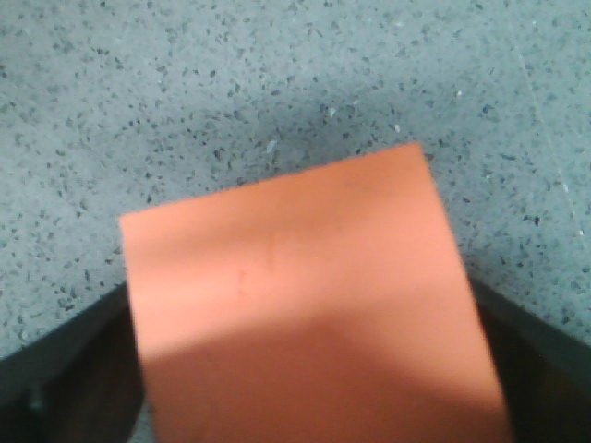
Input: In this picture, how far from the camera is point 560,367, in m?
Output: 0.070 meters
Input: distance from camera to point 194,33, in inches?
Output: 6.3 inches
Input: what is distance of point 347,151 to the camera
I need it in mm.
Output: 152 millimeters
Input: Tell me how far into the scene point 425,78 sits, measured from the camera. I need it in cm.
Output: 16.0 centimeters
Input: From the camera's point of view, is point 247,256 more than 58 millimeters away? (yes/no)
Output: yes
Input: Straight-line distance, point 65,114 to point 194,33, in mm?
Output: 51 millimeters
